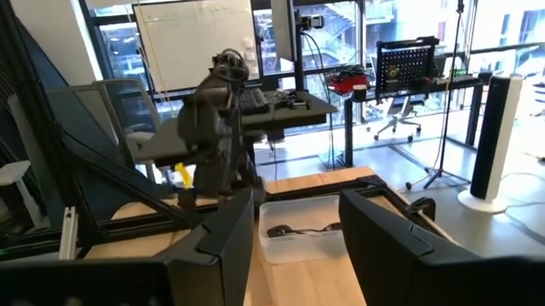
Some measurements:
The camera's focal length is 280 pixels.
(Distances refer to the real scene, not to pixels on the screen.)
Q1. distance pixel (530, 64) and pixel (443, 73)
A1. My estimate is 7.7 ft.

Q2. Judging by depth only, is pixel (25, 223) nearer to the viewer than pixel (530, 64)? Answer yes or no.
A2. yes

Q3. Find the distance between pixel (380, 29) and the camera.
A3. The depth is 11.4 ft.

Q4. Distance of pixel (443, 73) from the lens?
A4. About 8.0 ft.

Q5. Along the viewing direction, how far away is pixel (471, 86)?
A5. It's roughly 7.8 ft from the lens.

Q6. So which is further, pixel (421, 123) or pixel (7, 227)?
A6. Pixel (421, 123) is more distant.

